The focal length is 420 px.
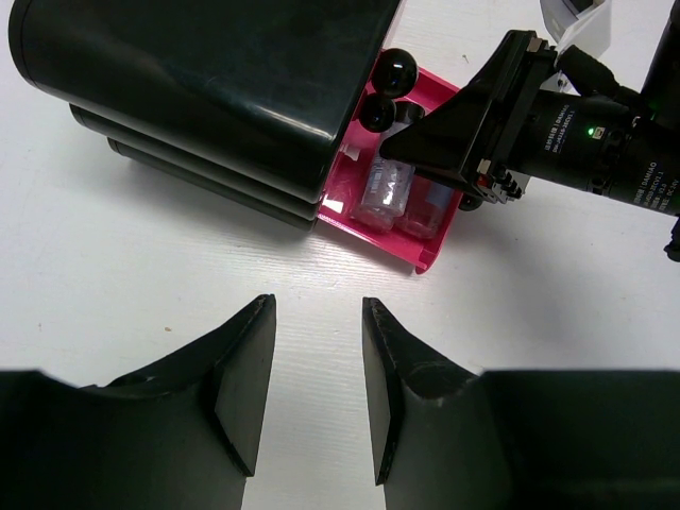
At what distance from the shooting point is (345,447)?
1.279 feet

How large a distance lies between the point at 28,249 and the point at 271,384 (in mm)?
259

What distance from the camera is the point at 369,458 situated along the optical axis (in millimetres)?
391

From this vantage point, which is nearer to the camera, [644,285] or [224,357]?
[224,357]

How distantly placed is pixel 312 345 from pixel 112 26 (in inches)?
11.40

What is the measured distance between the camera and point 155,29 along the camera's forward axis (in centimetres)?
23.3

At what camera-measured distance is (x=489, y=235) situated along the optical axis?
42.2 cm

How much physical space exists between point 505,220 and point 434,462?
409 mm

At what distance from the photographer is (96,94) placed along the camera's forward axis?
0.810 ft

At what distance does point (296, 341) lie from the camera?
396 mm

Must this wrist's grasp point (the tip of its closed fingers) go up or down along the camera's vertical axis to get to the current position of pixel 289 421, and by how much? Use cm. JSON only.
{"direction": "down", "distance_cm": 13.5}

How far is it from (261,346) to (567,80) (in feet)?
0.888

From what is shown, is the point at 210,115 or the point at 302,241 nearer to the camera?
the point at 210,115

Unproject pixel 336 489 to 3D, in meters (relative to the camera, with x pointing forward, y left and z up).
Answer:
(0.385, -0.004, -0.214)

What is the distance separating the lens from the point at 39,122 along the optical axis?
0.396m

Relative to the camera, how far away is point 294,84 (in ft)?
0.781

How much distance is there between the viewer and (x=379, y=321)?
0.116 metres

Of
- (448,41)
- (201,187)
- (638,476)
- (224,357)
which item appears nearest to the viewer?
(638,476)

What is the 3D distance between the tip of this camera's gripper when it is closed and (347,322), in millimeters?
257

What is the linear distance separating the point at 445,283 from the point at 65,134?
0.397 meters

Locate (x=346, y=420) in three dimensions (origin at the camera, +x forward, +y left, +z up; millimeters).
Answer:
(392, -14, -152)

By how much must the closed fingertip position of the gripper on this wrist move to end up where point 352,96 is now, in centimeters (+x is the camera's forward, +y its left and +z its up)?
(9.1, -1.7, 11.1)

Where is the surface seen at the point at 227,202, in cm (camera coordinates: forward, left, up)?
(40.4, 10.1, 5.5)

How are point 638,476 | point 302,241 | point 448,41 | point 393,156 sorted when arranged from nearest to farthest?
point 638,476, point 393,156, point 302,241, point 448,41

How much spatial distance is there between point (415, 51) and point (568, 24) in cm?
19.1

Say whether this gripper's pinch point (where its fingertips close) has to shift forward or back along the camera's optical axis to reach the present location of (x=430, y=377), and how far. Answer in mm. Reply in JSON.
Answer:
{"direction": "back", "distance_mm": 72}

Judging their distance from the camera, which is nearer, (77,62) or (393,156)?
(77,62)
